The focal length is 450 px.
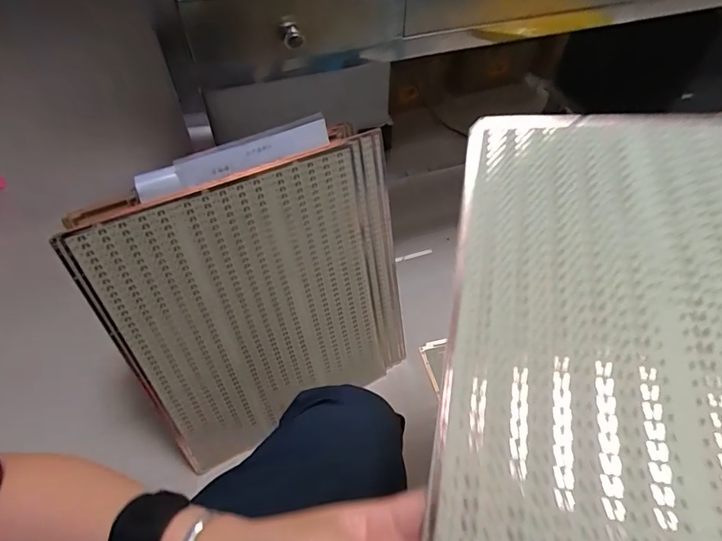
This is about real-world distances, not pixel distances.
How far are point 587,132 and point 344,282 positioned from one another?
50.8cm

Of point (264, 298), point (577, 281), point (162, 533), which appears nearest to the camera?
point (162, 533)

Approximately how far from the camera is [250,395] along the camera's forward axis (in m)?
0.800

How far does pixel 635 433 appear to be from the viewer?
10.13 inches

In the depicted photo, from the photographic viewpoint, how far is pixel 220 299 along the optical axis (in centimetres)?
69.2

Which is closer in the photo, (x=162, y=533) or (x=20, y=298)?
(x=162, y=533)

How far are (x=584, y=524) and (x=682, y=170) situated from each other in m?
0.284

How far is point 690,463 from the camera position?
0.244 meters

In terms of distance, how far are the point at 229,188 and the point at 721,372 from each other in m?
0.546

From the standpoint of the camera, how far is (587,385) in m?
0.276

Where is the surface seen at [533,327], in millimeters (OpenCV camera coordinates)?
(117, 38, 305)

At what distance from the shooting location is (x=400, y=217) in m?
1.224

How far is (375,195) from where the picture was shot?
0.747 metres

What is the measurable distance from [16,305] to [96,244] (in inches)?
43.85

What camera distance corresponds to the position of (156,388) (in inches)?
28.10

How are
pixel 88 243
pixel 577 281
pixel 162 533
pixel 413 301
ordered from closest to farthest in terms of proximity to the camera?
pixel 162 533 < pixel 577 281 < pixel 88 243 < pixel 413 301

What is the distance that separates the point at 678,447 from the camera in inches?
9.80

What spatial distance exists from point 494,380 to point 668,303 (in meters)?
0.128

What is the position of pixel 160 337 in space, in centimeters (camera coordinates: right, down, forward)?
(-29.8, 9.9, 67.1)

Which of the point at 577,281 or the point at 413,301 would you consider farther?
the point at 413,301

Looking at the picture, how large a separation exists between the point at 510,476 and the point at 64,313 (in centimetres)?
157.6

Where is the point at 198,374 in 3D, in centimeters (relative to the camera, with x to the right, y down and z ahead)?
(-26.5, 17.0, 73.4)

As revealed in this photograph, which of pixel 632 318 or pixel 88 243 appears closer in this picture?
pixel 632 318
